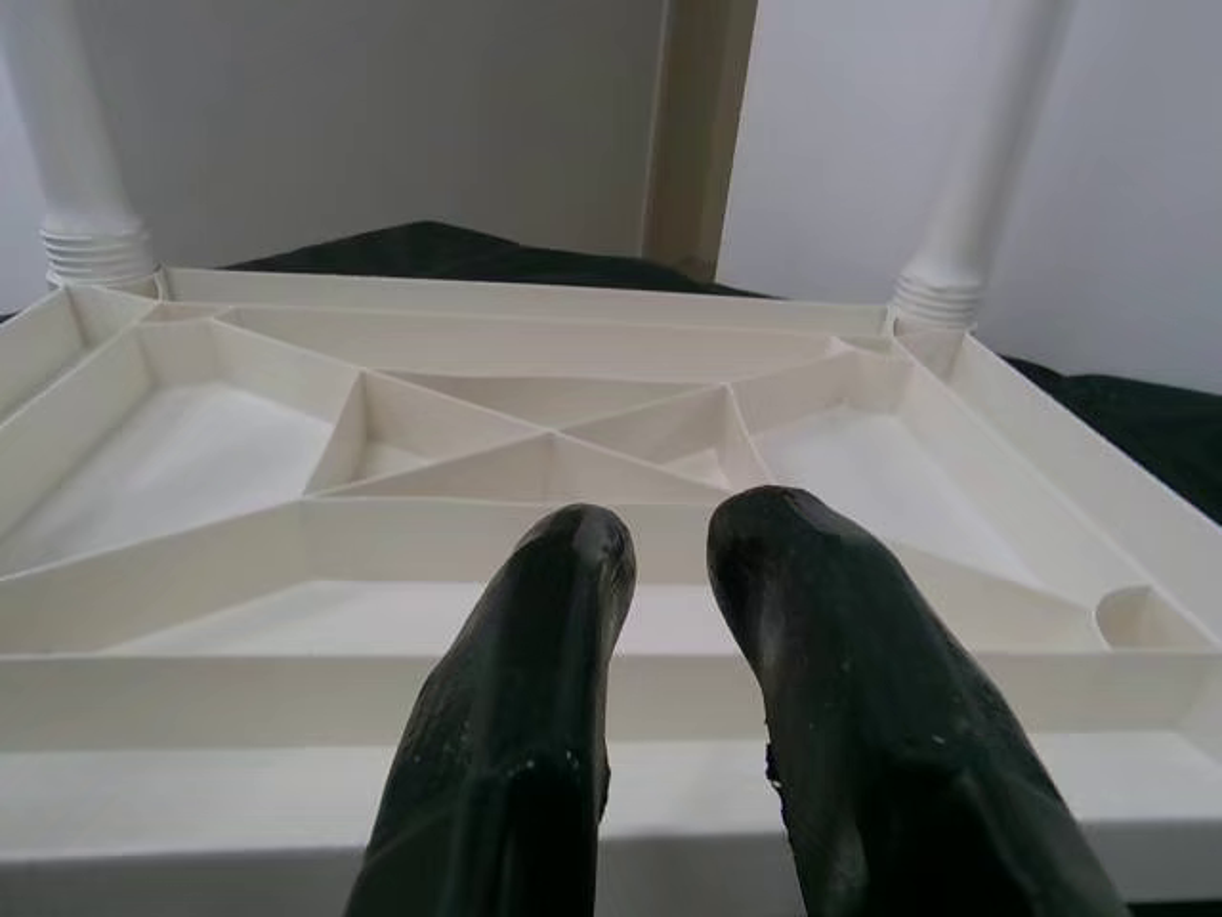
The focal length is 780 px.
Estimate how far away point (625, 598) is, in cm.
9.2
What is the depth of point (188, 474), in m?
0.252
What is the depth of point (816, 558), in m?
0.076
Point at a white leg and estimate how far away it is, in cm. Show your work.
Location: (940, 287)
Edge pixels: (952, 151), (1016, 171)
Apparent size = √((1016 - 952)² + (171 - 151)²) = 67 px
True size ≈ 3.1 cm
Depth = focal length × true size / apparent size = 780 × 3.1 / 67 = 36.1 cm
